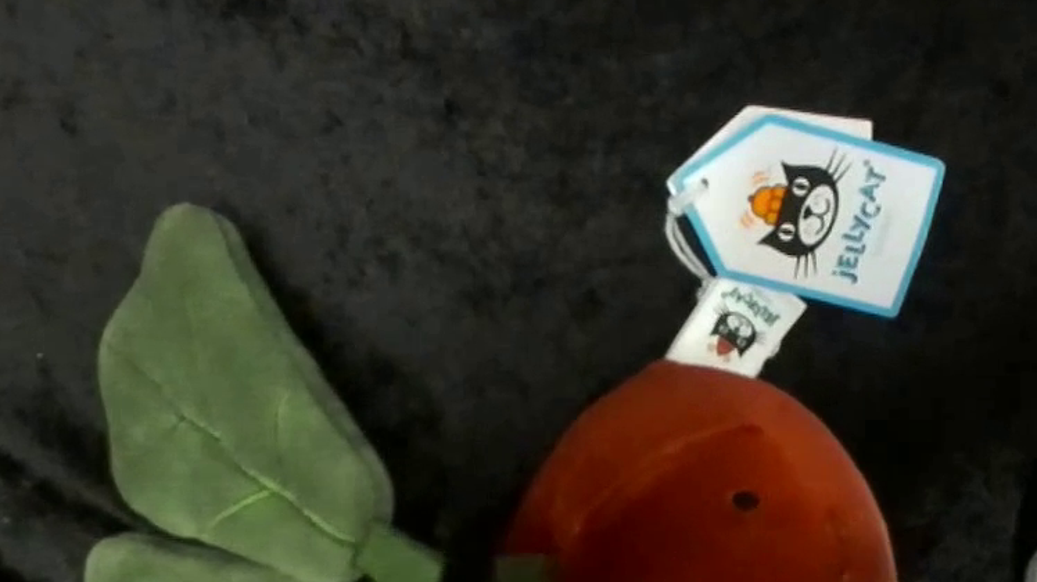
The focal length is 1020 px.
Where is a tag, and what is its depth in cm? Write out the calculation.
Location: (807, 197)
Edges: (678, 174), (922, 245)
Span in pixels = sqrt((922 - 678)^2 + (245 - 174)^2) = 254 px
True span: about 5.2 cm
Distance = focal length * true span / span in pixels = 1020 * 5.2 / 254 = 20.9 cm
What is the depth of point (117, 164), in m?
0.205
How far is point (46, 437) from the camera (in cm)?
21.9
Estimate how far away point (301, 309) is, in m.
0.213
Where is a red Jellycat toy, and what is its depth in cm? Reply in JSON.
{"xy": [696, 516], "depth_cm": 16.0}
